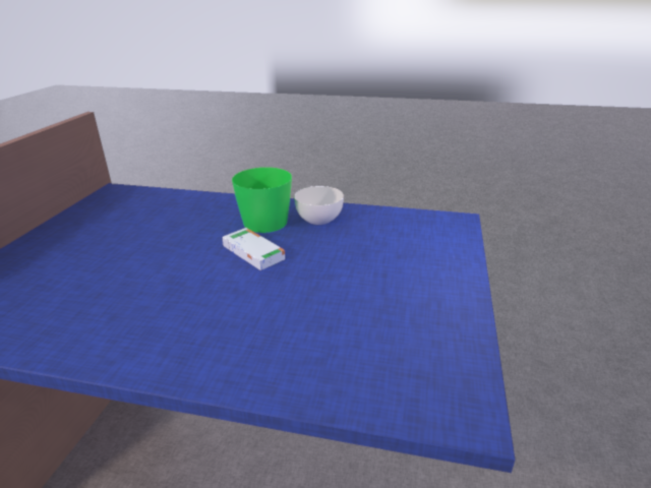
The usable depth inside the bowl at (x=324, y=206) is 5.5 cm.
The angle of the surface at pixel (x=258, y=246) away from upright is 90°.
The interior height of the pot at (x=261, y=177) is 11.0 cm.
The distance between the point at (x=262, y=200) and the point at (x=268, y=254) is 14.5 cm.
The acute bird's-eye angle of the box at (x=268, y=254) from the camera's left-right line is 47°.
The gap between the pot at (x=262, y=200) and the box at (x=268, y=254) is 2.3 cm.
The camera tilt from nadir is 61°.
